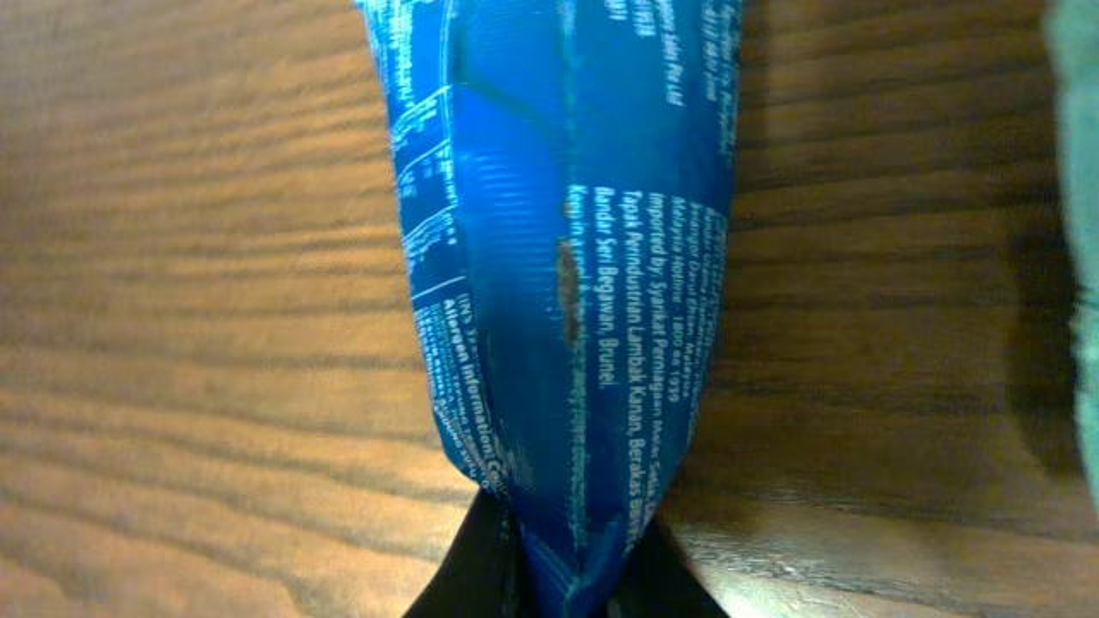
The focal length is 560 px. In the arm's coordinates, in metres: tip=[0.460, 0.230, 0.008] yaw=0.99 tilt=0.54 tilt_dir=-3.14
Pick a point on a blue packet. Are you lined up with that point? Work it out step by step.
Blue packet: pixel (562, 100)
Where the gripper would land: (568, 486)
Gap right in the image: about 0.014 m
Gap up in the image: about 0.056 m
Image right, in the arm's axes = (cos(yaw), sin(yaw)) = (cos(0.99), sin(0.99)) = (0.549, 0.836)
Image up, in the arm's axes = (-sin(yaw), cos(yaw)) = (-0.836, 0.549)
Move = gap right * image right + gap up * image up = 0.014 * (0.549, 0.836) + 0.056 * (-0.836, 0.549) = (-0.039, 0.042) m
New position = tip + move = (0.460, 0.230) + (-0.039, 0.042) = (0.421, 0.272) m
Length of the move = sqrt((-0.039)^2 + 0.042^2) = 0.057 m
Lined up (within 0.02 m)? 0.057 >= 0.02, so no
